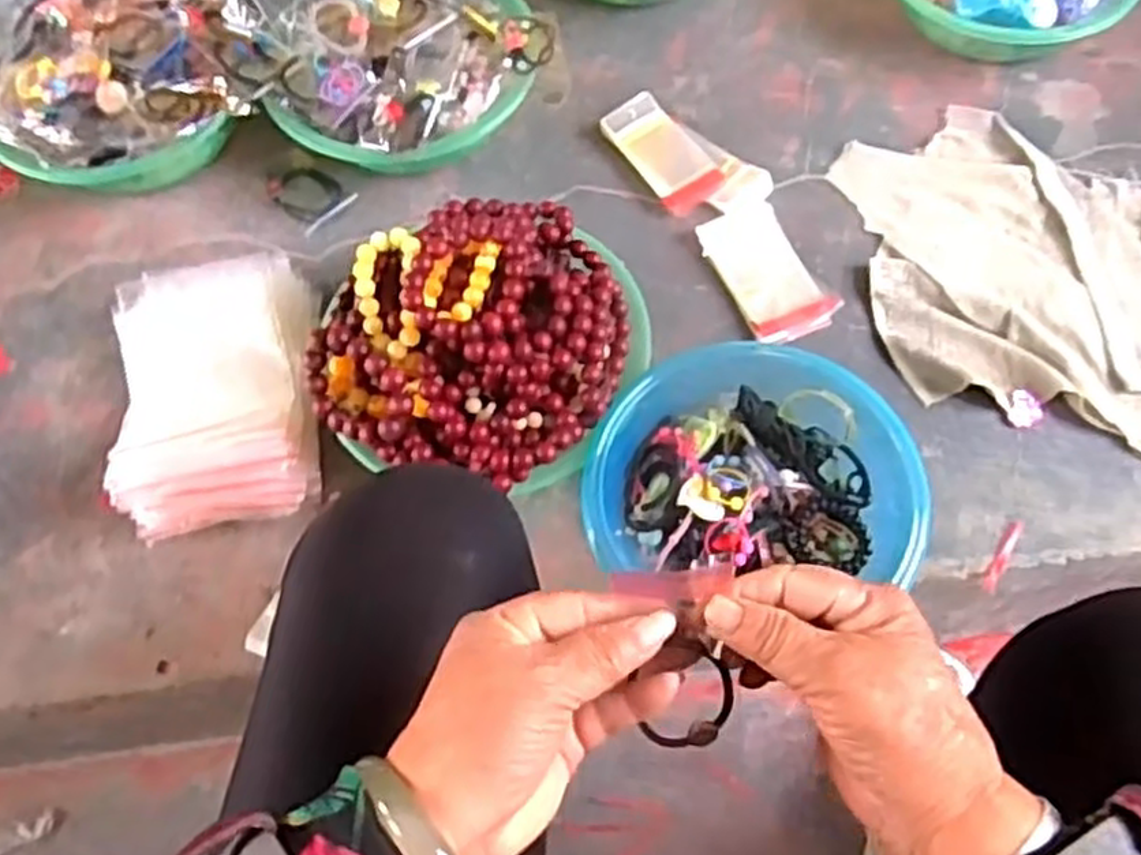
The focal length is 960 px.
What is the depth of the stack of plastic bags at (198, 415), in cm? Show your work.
Edges: (214, 261), (214, 527)
Physical size ≈ 20.2 cm
Size in the image = 527 − 261 = 266 px
Distance = focal length × physical size / size in the image = 960 × 20.2 / 266 = 72.9 cm
